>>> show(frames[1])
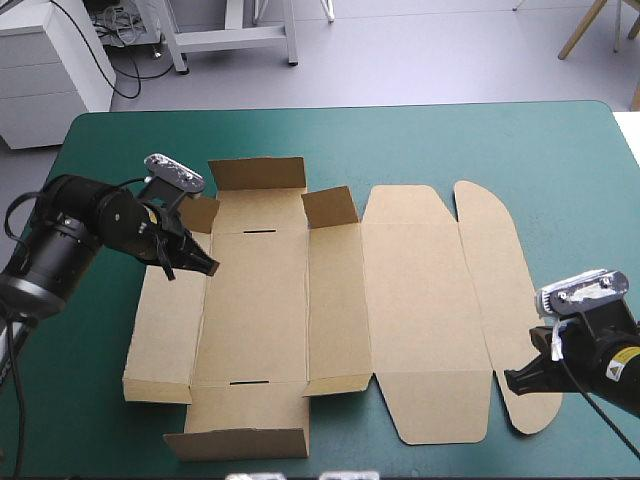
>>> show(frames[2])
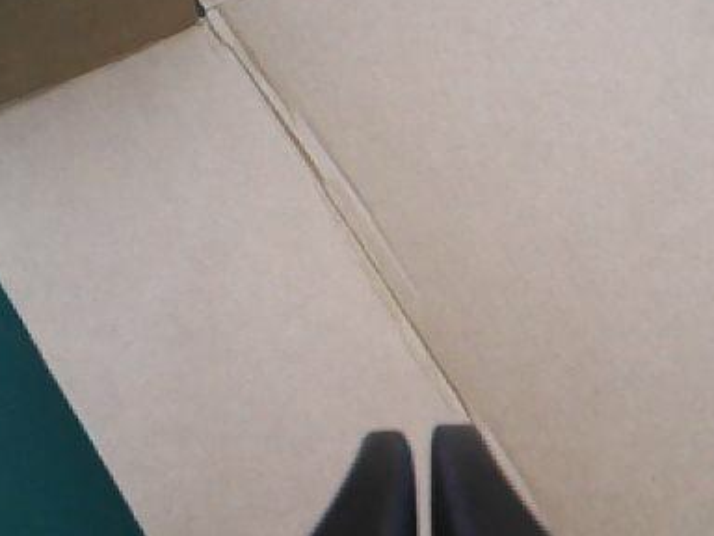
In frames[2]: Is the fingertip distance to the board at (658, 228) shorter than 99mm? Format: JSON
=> {"value": false}
